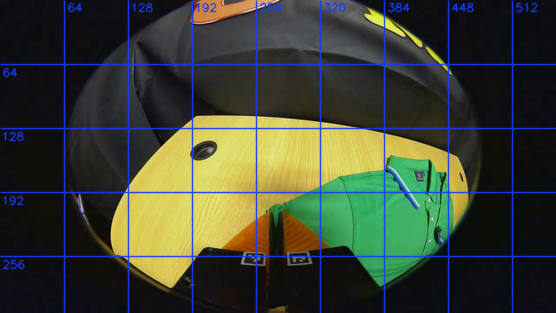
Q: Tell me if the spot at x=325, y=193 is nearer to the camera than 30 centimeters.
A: Yes
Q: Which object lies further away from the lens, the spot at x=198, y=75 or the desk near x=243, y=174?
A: The spot at x=198, y=75
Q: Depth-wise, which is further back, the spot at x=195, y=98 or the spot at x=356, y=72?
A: The spot at x=195, y=98
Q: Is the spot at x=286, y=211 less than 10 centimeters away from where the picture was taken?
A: No
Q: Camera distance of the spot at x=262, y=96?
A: 25.0 centimeters
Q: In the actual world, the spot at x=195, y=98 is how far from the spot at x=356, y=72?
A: 35.6 centimeters
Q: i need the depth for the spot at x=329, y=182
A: 17.0 centimeters
